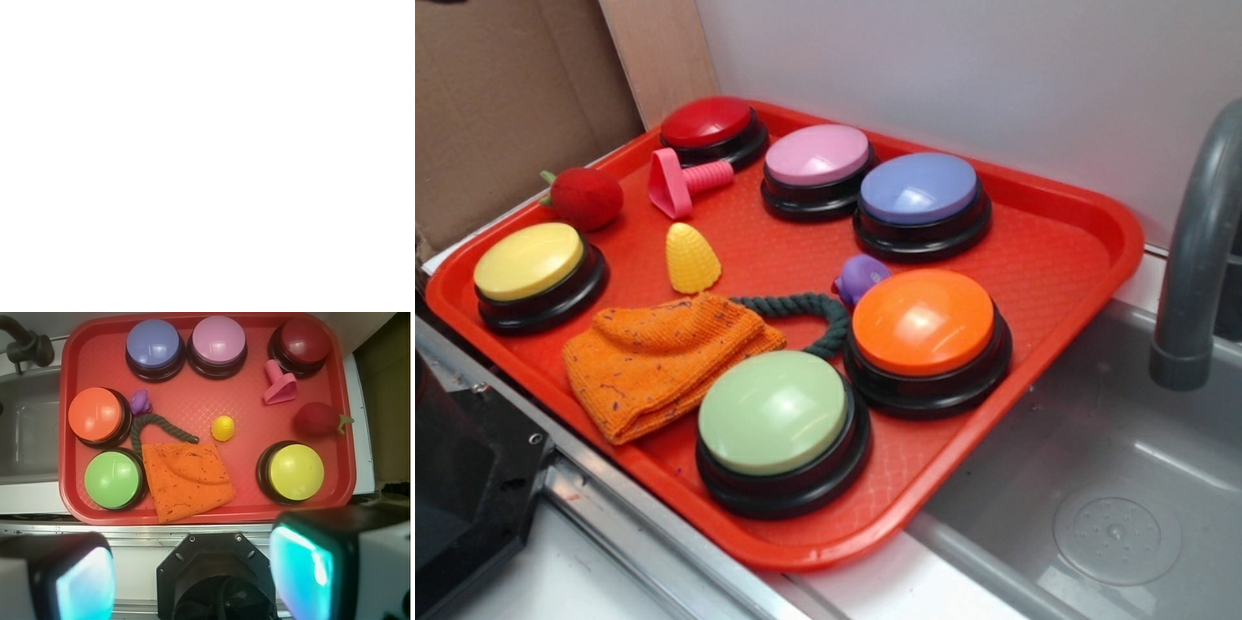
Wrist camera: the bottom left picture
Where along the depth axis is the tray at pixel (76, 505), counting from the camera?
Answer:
28.5 centimeters
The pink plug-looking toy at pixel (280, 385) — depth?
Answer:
27.4 centimeters
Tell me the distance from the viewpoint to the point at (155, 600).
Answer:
27.9 centimeters
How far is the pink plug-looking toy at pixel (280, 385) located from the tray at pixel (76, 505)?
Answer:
31.8 centimeters
